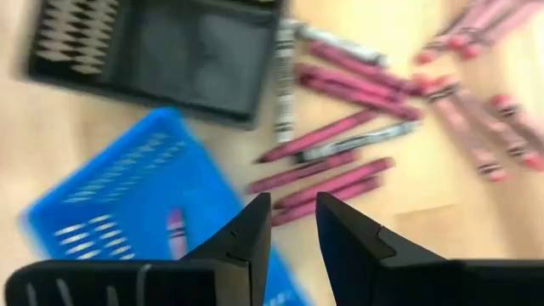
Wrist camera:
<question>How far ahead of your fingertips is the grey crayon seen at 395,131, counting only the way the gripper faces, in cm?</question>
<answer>9.2 cm</answer>
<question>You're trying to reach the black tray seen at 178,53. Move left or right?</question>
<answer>left</answer>
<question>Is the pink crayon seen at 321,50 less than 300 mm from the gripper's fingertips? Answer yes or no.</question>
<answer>yes</answer>
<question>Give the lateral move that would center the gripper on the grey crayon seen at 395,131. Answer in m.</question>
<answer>0.077 m right</answer>
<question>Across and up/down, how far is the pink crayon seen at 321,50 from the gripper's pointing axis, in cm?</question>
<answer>2.6 cm right, 5.7 cm up</answer>
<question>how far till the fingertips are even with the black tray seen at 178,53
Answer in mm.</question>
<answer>132 mm</answer>
